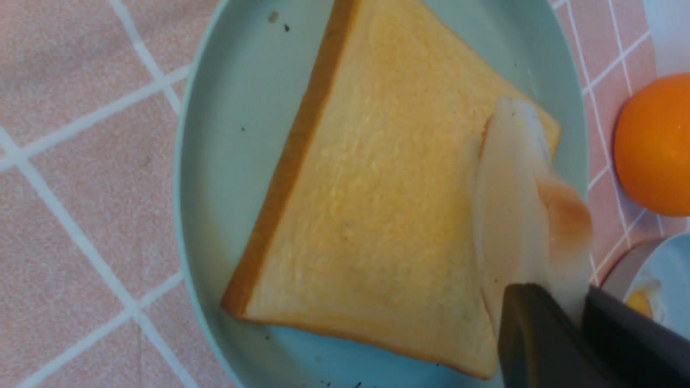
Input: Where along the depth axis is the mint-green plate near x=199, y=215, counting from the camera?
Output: 14.2 cm
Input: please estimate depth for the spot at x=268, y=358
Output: 15.5 cm
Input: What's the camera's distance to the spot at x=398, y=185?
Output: 15.9 cm
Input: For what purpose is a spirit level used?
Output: A spirit level is used to check whether a surface is horizontal or vertical.
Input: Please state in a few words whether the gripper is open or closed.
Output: Closed on a bread-like piece
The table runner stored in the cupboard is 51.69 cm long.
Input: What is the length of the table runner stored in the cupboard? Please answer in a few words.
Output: 51.69 cm
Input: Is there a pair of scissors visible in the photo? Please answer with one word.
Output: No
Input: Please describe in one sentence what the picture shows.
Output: A dark gripper holds a pale, bread-like piece above a slice of bread on a mint-green plate, with a round orange object and part of a bowl-like container nearby on a pinkish surface with white grid lines.
